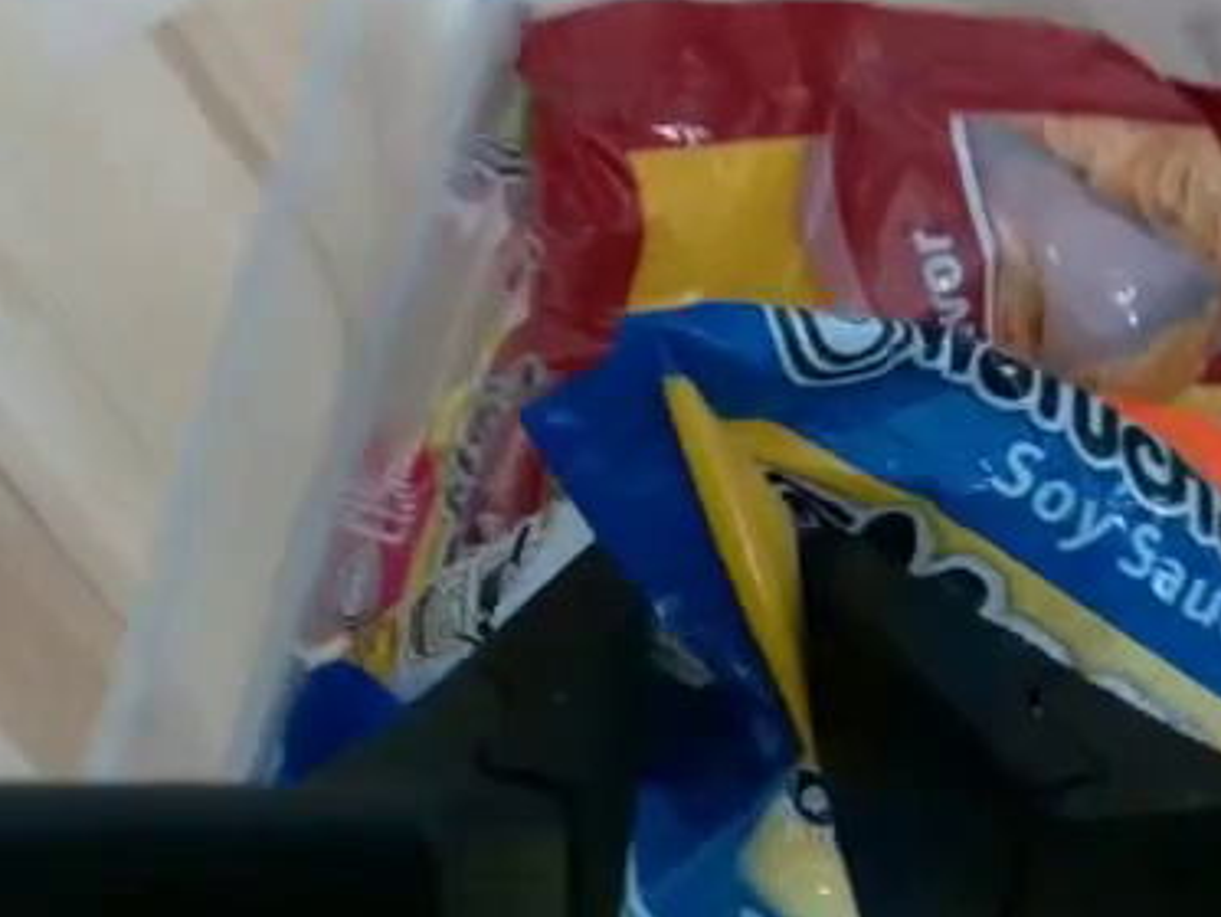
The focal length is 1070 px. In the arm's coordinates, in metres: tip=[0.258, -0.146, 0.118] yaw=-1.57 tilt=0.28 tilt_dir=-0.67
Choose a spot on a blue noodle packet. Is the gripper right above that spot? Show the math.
Blue noodle packet: at (1117, 564)
Where the gripper would land: (726, 570)
Gap right in the image ≈ 0.037 m
Gap up in the image ≈ 0.002 m
Image right, in the arm's axes = (cos(yaw), sin(yaw)) = (cos(-1.57), sin(-1.57)) = (0.001, -1.000)
Image up, in the arm's axes = (-sin(yaw), cos(yaw)) = (1.000, 0.001)
Move = gap right × image right + gap up × image up = 0.037 × (0.001, -1.000) + 0.002 × (1.000, 0.001) = (0.002, -0.037) m
New position = tip + move = (0.258, -0.146) + (0.002, -0.037) = (0.260, -0.183) m
Length of the move = √(0.002² + (-0.037)²) = 0.037 m
Lined up (within 0.02 m)? 0.037 ≥ 0.02, so no
